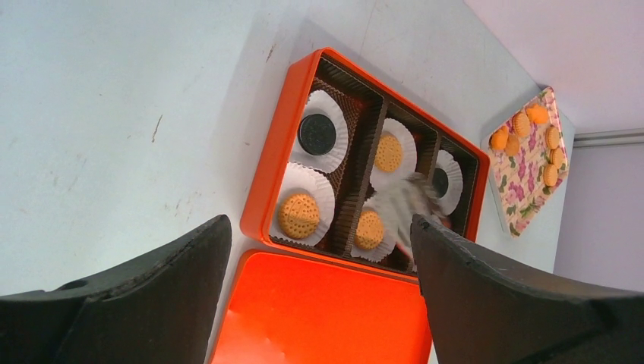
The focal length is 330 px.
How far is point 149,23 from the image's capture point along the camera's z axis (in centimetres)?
27.8

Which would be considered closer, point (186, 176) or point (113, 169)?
point (113, 169)

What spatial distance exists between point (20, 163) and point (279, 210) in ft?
0.682

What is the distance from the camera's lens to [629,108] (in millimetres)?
677

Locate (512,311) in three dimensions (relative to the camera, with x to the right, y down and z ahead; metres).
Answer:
(0.040, 0.027, 0.069)

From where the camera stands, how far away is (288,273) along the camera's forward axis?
0.357 meters

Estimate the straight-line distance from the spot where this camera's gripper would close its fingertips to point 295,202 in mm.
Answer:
199

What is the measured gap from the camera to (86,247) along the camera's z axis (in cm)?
25.7

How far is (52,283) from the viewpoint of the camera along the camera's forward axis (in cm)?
24.6

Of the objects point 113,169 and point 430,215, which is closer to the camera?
point 113,169

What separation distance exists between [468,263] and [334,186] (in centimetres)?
29.4

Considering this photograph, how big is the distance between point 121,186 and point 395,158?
0.307 m

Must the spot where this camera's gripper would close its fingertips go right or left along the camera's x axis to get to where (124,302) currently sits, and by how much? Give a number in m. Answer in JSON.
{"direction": "left", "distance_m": 0.041}

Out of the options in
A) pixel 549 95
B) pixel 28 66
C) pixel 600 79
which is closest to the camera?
pixel 28 66

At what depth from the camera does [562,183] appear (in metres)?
0.762

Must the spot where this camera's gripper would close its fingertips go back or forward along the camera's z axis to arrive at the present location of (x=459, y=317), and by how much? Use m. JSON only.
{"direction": "back", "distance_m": 0.053}

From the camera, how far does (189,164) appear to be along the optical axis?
0.983 feet

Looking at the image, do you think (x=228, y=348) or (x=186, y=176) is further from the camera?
(x=228, y=348)

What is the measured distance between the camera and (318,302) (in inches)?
14.94

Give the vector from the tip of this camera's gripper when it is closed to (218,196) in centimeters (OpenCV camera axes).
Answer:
(-10.0, -0.4, 16.6)

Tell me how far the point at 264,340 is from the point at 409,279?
201 millimetres

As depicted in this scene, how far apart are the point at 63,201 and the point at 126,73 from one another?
0.114 metres

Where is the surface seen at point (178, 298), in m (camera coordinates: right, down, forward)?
(-0.042, 0.034, 0.095)

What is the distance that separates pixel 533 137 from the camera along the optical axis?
66.0 centimetres

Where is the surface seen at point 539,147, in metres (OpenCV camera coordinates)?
(0.454, -0.075, 0.680)

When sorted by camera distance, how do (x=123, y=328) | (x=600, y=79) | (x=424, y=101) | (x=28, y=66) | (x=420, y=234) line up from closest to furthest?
(x=123, y=328) < (x=420, y=234) < (x=28, y=66) < (x=424, y=101) < (x=600, y=79)

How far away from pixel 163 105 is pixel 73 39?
0.077 metres
